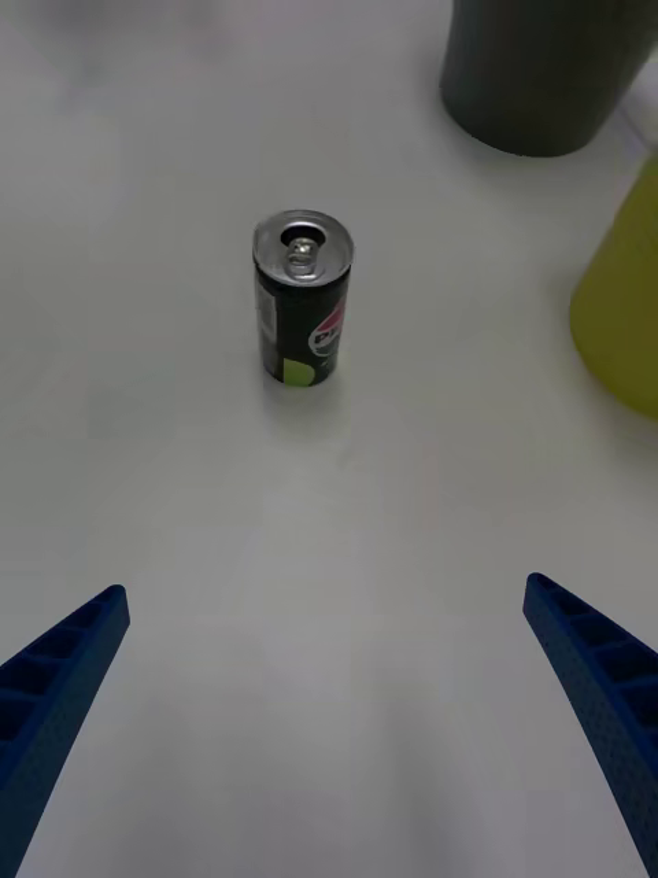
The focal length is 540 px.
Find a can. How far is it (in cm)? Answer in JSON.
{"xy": [302, 272], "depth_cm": 27.0}
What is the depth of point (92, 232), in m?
0.394
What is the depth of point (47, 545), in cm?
30.0
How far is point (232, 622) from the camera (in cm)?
29.2
